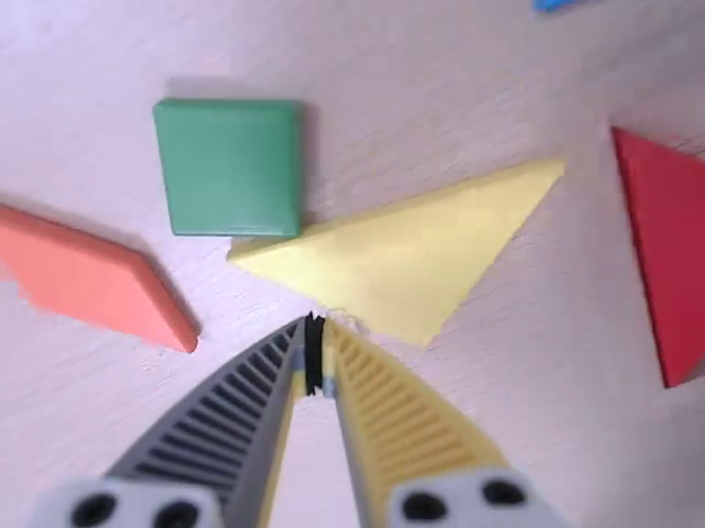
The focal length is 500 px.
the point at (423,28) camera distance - 0.114 m
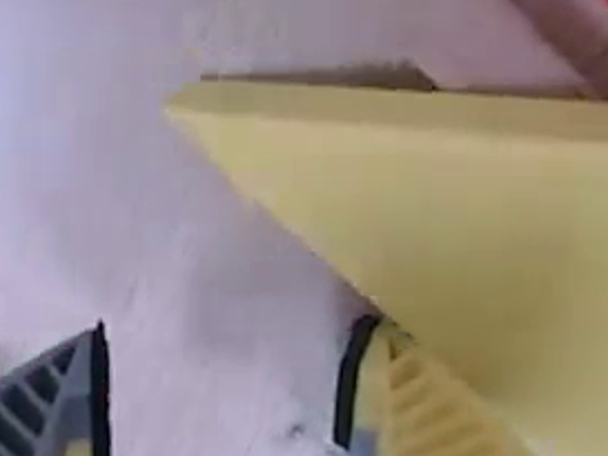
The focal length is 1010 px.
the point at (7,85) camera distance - 0.127 m
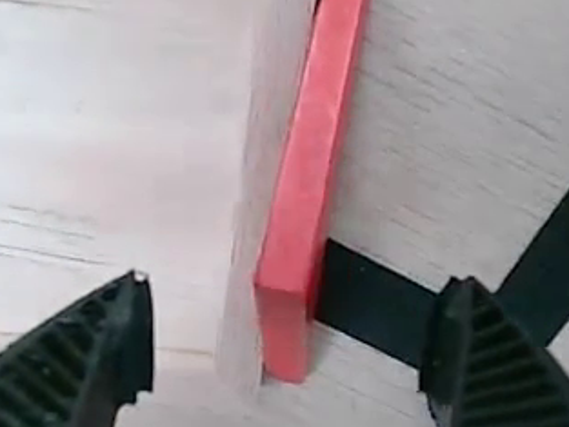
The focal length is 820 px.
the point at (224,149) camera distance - 0.175 m
